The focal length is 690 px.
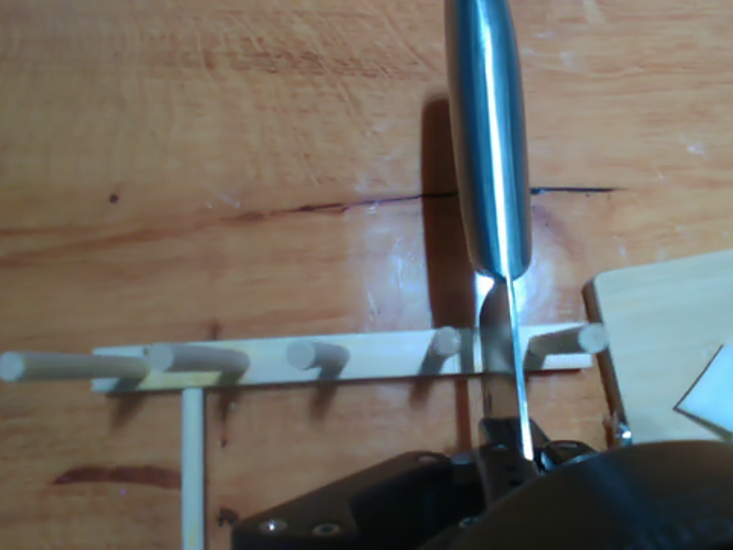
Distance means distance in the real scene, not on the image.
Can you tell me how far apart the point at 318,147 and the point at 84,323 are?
5.32 inches

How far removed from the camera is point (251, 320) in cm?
31.8

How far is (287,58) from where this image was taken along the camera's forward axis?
1.107 feet

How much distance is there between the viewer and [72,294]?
0.326 m

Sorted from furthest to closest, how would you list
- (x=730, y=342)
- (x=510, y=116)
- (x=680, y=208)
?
(x=680, y=208) > (x=730, y=342) > (x=510, y=116)

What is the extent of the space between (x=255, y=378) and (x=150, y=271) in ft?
0.244

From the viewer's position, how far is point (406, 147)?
1.068ft

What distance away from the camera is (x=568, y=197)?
0.315m

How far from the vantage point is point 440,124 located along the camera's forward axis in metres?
0.326

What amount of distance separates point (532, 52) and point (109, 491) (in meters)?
0.279

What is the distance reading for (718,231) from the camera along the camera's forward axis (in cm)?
30.7

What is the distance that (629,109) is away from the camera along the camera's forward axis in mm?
319

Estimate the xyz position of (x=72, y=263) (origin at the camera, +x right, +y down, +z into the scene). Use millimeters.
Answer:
(-137, -5, 329)

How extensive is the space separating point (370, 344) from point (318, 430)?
4.6 centimetres

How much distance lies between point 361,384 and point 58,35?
22.7 centimetres

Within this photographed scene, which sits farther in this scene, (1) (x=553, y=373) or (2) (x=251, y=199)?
(2) (x=251, y=199)

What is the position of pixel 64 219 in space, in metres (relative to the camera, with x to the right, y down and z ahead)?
(-0.142, -0.026, 0.333)

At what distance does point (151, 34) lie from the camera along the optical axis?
345 millimetres

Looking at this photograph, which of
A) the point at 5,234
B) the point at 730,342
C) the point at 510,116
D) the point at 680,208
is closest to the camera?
the point at 510,116

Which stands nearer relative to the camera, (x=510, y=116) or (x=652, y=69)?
(x=510, y=116)

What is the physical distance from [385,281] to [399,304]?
0.012m

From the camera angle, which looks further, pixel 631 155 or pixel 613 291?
pixel 631 155

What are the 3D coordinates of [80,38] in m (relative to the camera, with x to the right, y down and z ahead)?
(-0.141, -0.116, 0.347)
